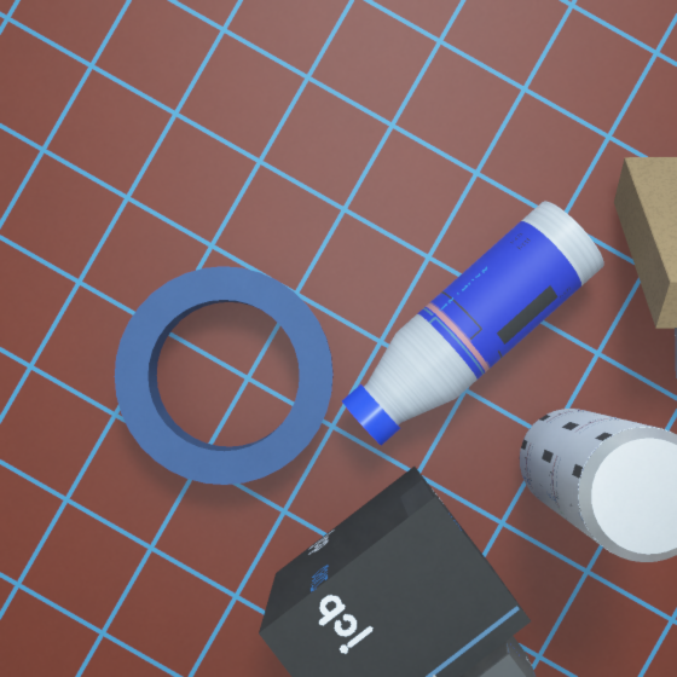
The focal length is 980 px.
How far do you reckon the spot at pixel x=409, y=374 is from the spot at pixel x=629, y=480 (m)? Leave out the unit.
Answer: 0.128
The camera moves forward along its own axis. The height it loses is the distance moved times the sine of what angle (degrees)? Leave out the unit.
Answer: 89
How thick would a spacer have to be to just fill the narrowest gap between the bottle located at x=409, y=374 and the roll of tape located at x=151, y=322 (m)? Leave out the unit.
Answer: 0.006
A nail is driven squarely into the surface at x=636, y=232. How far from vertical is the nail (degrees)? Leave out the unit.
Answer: 90
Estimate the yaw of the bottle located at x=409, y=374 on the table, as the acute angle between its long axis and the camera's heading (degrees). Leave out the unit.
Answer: 49
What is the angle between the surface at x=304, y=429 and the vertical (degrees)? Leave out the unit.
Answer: 90
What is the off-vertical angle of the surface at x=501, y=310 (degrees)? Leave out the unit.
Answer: 83
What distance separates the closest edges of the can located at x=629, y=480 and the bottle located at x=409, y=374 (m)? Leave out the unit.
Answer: 0.039
